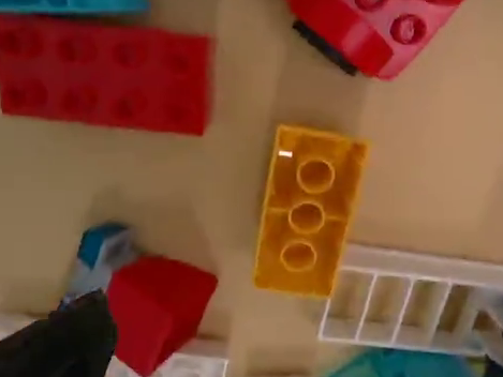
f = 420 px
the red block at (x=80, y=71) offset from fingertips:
left: 7.6 cm; up: 4.0 cm; forward: 6.3 cm
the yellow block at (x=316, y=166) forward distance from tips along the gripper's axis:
6.3 cm
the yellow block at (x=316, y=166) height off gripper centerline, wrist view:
up: 0.5 cm
